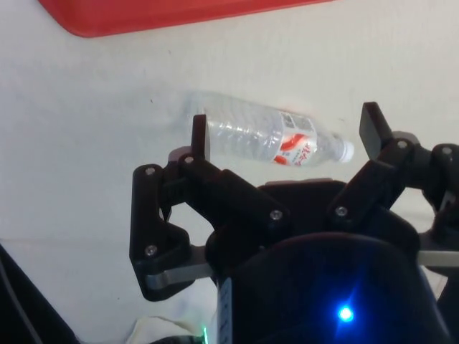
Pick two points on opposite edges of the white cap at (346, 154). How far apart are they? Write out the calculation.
True size ≈ 2.8 cm
Edge pixels: (345, 162), (349, 142)
Size in pixels = √((349 - 345)² + (162 - 142)²) = 20 px
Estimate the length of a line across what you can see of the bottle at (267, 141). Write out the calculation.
True size ≈ 6.7 cm
Edge pixels: (263, 161), (275, 109)
Size in pixels = √((275 - 263)² + (161 - 109)²) = 53 px
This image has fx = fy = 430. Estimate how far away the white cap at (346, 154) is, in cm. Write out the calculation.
Depth = focal length × true size / size in pixels = 430 × 2.8 / 20 = 60.2 cm
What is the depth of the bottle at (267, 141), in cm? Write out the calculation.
Depth = focal length × true size / size in pixels = 430 × 6.7 / 53 = 54.4 cm
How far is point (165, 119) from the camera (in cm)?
55.5
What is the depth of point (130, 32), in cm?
46.9
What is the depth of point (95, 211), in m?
0.656
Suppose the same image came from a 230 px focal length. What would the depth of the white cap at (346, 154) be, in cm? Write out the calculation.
Depth = focal length × true size / size in pixels = 230 × 2.8 / 20 = 32.2 cm
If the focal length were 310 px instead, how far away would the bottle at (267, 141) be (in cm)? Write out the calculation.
Depth = focal length × true size / size in pixels = 310 × 6.7 / 53 = 39.2 cm
